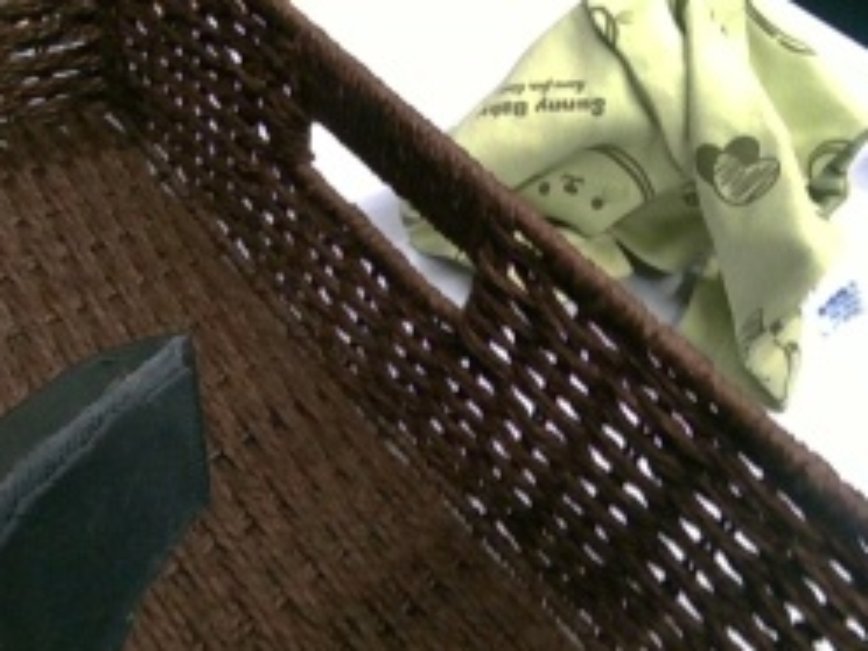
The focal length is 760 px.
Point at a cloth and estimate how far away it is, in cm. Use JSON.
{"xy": [677, 113], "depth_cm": 28.7}
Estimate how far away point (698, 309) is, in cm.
34.8
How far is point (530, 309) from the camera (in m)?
0.198
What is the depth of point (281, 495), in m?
0.244
